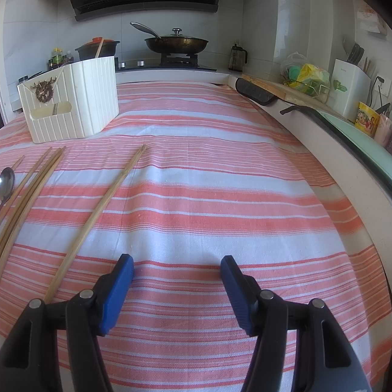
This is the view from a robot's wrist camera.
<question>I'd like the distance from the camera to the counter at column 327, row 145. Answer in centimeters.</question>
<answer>21 cm.</answer>
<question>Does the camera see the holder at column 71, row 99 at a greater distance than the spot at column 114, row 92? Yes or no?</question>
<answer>No.</answer>
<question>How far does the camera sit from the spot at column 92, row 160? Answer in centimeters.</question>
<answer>20 cm.</answer>
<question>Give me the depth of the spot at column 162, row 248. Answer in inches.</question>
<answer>5 in.</answer>
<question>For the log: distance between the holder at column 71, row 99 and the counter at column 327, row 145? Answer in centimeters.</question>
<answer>38 cm.</answer>
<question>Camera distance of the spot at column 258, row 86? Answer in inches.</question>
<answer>16 in.</answer>
